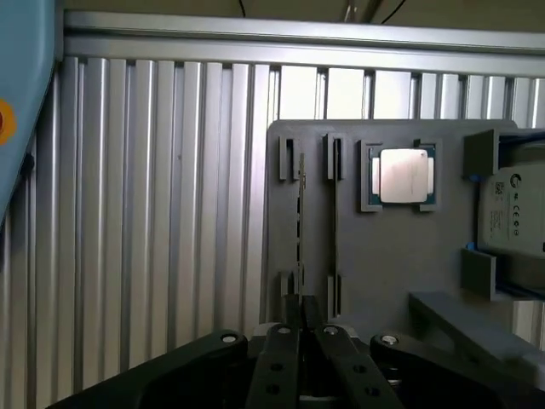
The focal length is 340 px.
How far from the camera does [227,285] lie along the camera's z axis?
284mm

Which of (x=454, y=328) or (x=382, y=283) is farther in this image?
(x=382, y=283)

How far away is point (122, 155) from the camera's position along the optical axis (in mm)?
280

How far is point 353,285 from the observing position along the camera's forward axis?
10.98 inches

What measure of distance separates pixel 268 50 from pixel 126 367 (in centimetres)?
29.5

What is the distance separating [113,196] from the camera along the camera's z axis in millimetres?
281

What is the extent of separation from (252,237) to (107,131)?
151 millimetres

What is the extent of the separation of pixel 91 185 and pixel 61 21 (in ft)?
0.408

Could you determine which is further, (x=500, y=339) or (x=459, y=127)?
(x=459, y=127)

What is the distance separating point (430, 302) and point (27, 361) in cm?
33.9

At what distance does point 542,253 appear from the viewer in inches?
8.25

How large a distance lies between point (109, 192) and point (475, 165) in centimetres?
29.7

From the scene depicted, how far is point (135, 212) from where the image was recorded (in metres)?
0.281

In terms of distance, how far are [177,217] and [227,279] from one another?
0.220 ft

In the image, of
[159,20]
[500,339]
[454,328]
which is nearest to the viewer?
[500,339]

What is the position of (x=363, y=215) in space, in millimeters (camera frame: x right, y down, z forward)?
(75, 6, 277)

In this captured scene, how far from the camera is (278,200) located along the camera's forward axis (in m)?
0.279

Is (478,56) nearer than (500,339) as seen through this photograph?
No

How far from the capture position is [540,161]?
212 mm

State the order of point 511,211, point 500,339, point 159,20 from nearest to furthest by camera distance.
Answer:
point 500,339
point 511,211
point 159,20

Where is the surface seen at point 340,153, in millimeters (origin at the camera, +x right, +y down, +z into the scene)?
(52, -42, 255)

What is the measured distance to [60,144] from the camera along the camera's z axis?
0.280m

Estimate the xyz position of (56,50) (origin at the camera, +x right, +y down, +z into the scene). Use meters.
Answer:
(-0.157, -0.115, 0.242)
